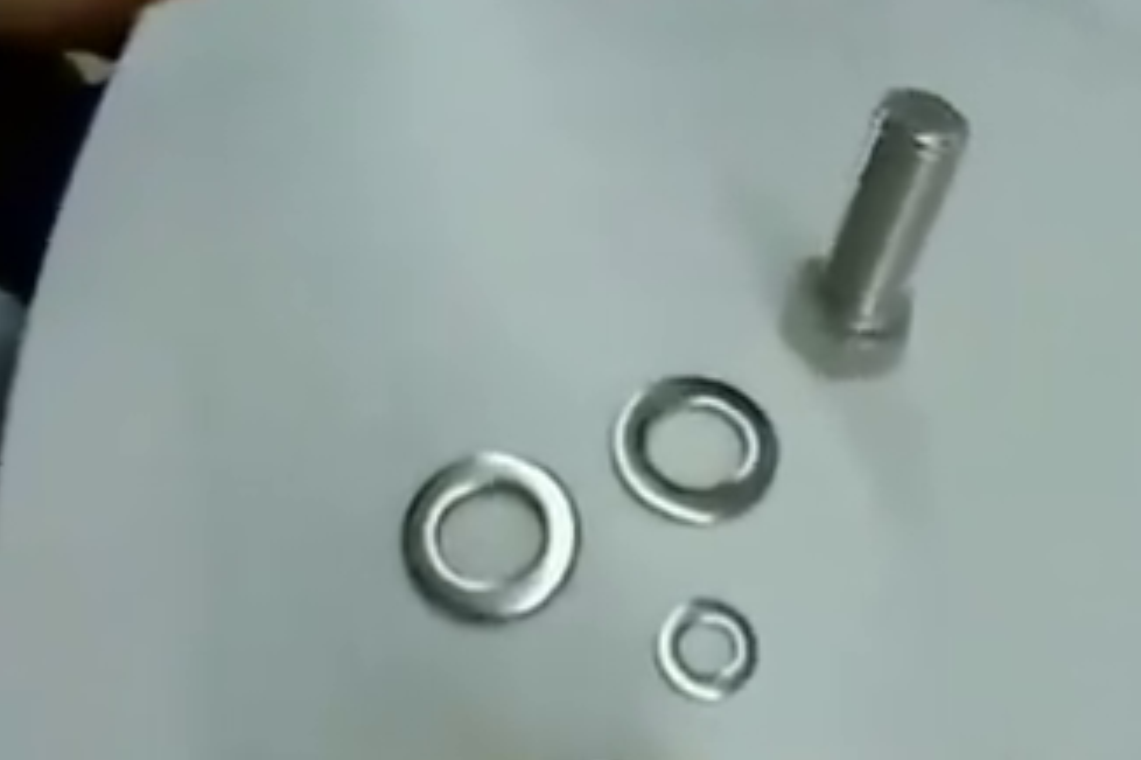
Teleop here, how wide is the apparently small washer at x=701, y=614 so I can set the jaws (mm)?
approximately 19 millimetres
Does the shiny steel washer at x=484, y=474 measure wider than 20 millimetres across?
yes
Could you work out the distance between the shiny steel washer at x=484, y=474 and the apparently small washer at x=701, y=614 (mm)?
approximately 54 millimetres
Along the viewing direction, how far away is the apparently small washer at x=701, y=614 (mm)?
approximately 143 millimetres
